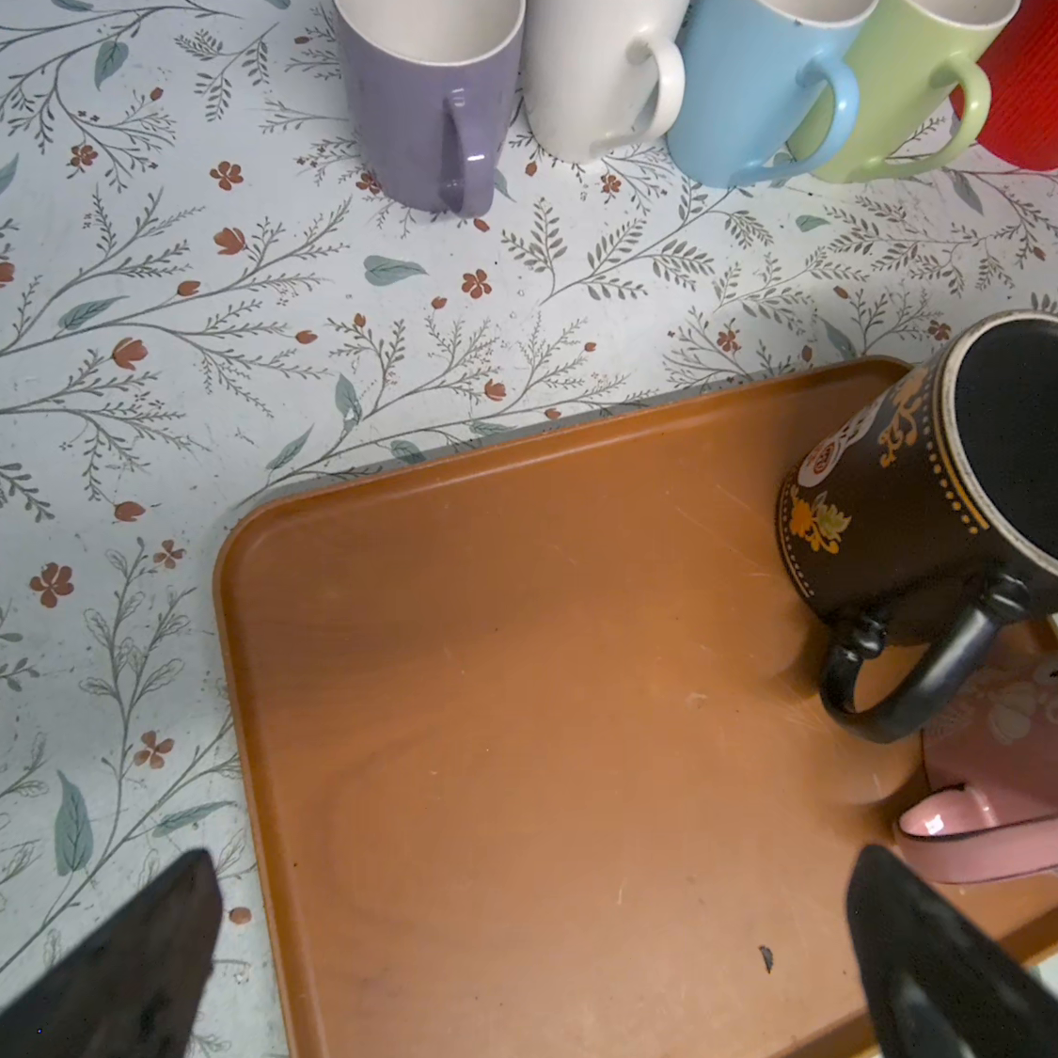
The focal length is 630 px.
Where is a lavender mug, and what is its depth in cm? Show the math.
Pixel: (429, 14)
Endpoints: (346, 86), (514, 86)
Span in the image = 514 - 346 = 168 px
Physical span ≈ 7.8 cm
Depth = focal length · physical span / span in the image = 630 · 7.8 / 168 = 29.2 cm
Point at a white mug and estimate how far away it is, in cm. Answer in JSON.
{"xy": [604, 10], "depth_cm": 28.4}
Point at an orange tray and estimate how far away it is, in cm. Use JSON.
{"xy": [566, 797], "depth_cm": 26.8}
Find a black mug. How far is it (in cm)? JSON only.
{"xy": [955, 515], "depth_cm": 22.2}
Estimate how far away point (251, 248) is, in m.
0.327
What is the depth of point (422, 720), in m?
0.269
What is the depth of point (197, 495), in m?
0.285
